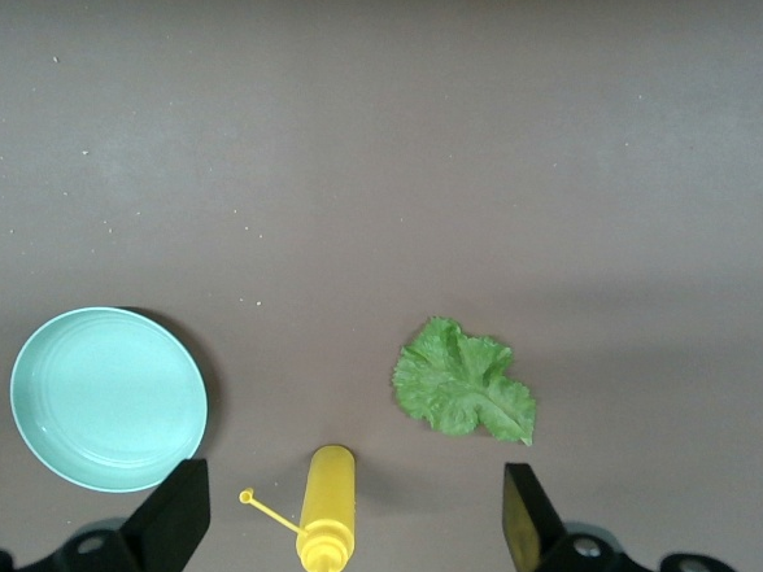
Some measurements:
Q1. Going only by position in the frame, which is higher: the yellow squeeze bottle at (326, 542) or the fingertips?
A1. The fingertips are higher in the frame.

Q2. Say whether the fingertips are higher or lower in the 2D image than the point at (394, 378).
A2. In the 2D image, the fingertips appear lower than the point at (394, 378).

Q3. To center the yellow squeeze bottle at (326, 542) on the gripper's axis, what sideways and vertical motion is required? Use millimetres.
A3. The gripper should go 41mm left and 168mm down.

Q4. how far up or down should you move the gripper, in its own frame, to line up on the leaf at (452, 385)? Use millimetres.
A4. You'd move 80mm down.

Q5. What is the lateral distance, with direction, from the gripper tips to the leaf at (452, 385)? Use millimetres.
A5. For the leaf at (452, 385): 75mm right.

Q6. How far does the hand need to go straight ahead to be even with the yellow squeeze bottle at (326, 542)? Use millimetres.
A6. The yellow squeeze bottle at (326, 542) is 219mm ahead.

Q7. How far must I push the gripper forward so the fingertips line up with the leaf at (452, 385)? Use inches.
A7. About 13.8in.

